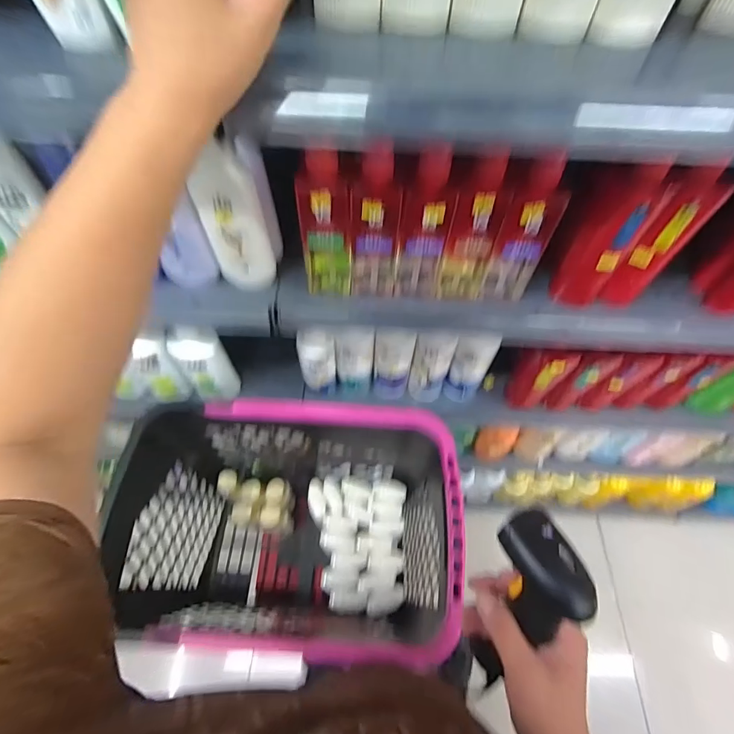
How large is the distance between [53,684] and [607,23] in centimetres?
61.7

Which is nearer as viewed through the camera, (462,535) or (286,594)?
(462,535)

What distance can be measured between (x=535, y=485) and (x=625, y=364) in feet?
2.175

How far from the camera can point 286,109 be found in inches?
15.73

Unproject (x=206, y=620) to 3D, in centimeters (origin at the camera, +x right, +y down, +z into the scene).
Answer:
(-26.8, 42.1, 69.5)

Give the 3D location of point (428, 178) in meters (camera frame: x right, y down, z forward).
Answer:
(0.066, -0.204, 0.452)

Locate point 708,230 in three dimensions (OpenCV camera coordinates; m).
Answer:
(0.466, -0.186, 0.570)

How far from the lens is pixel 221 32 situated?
0.802 feet

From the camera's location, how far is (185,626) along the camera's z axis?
651mm

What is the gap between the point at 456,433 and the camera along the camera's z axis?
1.073 metres

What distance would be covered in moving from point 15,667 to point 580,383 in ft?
2.696

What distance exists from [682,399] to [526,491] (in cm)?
56.7

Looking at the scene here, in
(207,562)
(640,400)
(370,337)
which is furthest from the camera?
(207,562)

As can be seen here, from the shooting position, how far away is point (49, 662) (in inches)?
7.76

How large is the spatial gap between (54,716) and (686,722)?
2.391m

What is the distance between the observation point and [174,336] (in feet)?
2.450

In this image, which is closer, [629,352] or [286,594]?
[629,352]

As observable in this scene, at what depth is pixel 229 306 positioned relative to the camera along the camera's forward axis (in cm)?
64.3

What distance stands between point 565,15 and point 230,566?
1.156 m

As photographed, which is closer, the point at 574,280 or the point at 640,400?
the point at 574,280

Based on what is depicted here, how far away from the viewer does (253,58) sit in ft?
0.869

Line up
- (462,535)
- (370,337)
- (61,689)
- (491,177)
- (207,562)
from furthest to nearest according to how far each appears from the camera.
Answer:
1. (207,562)
2. (370,337)
3. (462,535)
4. (491,177)
5. (61,689)

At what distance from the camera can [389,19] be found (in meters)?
0.393
